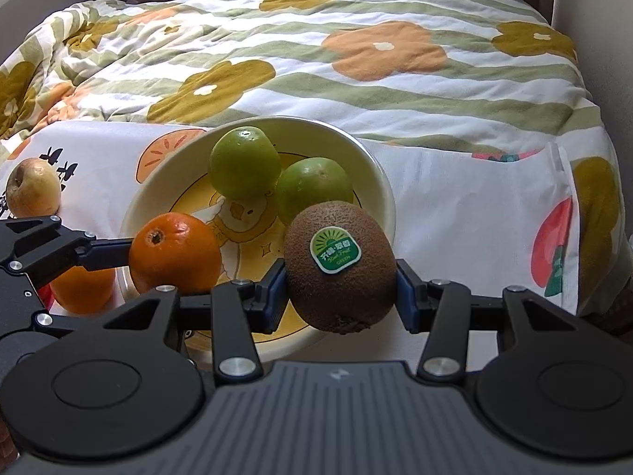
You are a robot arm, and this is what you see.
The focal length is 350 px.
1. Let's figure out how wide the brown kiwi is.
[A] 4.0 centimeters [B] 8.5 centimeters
A
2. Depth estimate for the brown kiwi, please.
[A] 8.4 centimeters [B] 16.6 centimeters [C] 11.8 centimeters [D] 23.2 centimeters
C
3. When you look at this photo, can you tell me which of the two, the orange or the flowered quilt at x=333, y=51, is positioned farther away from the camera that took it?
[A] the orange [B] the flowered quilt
B
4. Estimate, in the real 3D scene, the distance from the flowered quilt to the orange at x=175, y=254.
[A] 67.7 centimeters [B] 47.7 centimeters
A
